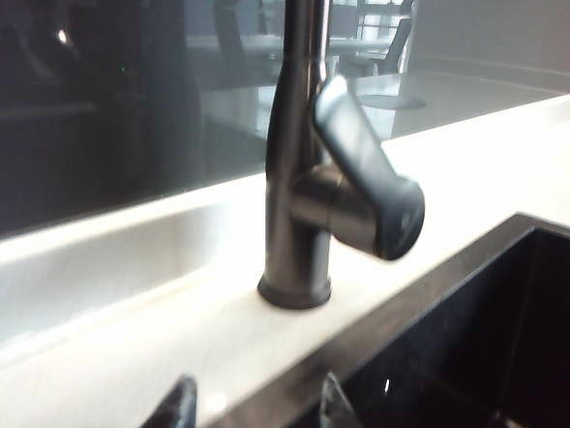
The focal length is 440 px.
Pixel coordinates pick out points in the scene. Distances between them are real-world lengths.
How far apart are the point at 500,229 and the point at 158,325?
296 mm

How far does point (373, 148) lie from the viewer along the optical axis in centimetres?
17.7

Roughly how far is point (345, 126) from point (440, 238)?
243mm

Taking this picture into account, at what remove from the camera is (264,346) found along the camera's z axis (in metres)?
0.24

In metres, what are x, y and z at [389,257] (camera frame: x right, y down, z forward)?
(0.052, 0.021, 0.214)

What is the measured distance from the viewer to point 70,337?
0.24 m

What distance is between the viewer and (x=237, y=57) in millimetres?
293

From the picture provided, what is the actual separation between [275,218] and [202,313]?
0.07 m

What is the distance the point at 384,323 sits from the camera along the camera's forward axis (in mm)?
254

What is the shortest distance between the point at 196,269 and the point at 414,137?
30.4 cm

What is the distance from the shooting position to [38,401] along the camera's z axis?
0.665ft

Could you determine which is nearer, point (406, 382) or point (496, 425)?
point (406, 382)

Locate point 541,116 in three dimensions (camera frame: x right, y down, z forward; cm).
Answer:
(43.0, -16.3, 72.5)

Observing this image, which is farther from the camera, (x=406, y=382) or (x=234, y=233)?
(x=234, y=233)

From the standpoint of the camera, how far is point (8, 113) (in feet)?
0.70

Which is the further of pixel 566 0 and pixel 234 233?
pixel 566 0

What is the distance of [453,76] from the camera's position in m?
0.52

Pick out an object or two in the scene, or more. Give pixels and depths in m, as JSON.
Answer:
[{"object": "angled lever handle", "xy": [372, 183], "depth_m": 0.184}]
